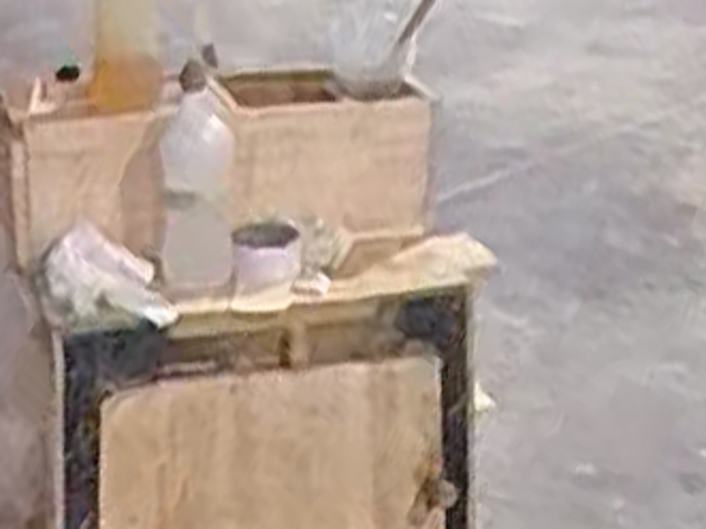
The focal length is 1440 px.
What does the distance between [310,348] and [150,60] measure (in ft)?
1.151

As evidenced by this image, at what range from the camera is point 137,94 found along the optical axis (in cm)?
155.1

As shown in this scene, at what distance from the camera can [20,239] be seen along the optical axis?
1.566 metres

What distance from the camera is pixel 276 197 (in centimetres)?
159.0

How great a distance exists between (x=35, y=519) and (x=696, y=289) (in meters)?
1.492

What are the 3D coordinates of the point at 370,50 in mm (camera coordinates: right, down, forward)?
(19, -236, 1584)

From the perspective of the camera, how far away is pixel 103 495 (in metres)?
1.599

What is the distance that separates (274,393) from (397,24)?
1.400 feet

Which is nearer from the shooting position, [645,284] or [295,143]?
[295,143]

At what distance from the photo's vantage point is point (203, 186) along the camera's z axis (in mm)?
1572

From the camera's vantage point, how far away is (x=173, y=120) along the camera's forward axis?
1.552 m

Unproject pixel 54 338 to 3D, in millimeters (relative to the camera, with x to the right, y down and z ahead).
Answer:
(-308, 76, 1524)

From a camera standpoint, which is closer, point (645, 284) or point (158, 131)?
point (158, 131)

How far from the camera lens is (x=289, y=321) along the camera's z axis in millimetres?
1579

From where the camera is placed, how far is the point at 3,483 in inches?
65.09

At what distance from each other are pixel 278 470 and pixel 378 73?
462 millimetres

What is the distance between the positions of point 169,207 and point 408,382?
324 mm

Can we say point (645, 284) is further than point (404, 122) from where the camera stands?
Yes

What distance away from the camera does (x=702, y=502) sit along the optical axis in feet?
7.156

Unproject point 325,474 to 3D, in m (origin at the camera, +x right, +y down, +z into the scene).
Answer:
(-0.031, 0.242, 1.670)

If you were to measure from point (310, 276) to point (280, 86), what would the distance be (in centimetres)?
27.3
